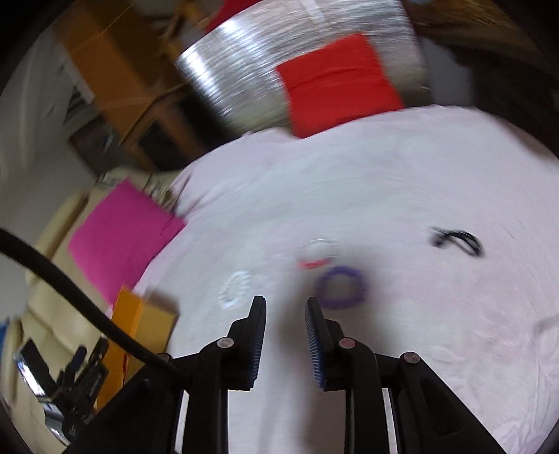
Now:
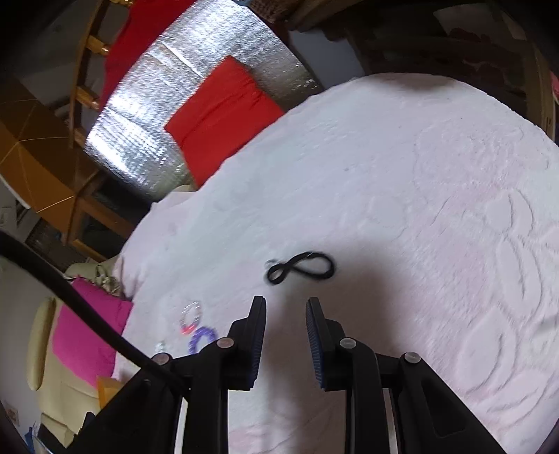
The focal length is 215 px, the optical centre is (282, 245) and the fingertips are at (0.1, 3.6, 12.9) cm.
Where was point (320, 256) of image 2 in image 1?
[472, 239]
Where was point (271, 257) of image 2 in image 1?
[432, 224]
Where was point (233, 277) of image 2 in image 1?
[386, 228]
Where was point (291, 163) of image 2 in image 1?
[435, 156]
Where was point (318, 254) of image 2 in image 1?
[471, 236]
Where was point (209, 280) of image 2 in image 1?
[348, 222]
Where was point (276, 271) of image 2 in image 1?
[438, 237]
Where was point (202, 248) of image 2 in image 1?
[328, 190]
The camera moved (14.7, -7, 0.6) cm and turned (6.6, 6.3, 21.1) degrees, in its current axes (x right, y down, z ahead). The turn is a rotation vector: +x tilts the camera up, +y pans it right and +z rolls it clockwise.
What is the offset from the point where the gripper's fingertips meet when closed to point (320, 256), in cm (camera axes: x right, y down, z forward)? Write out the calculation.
Same point in image 1: (472, 239)
Lens distortion: too large to triangulate
Depth ≈ 19.1 cm
Right of the camera = (x − centre x) × depth ÷ focal length = (320 − 282) × 19.1 ÷ 215 = 3.4 cm
Down from the camera = (y − centre y) × depth ÷ focal length = (256 − 245) × 19.1 ÷ 215 = 1.0 cm
From the fingertips = (right, down, depth) − fingertips = (3.4, 1.0, 19.1) − (0.1, 3.6, 12.9) = (3.3, -2.6, 6.2) cm
Between the fingers? no
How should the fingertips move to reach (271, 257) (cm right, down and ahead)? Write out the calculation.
Same point in image 1: (432, 224)
Lens distortion: too large to triangulate
Depth ≈ 22.8 cm
Right of the camera = (x − centre x) × depth ÷ focal length = (271 − 282) × 22.8 ÷ 215 = -1.2 cm
Down from the camera = (y − centre y) × depth ÷ focal length = (257 − 245) × 22.8 ÷ 215 = 1.3 cm
From the fingertips = (right, down, depth) − fingertips = (-1.2, 1.3, 22.8) − (0.1, 3.6, 12.9) = (-1.3, -2.3, 9.9) cm
Between the fingers? no
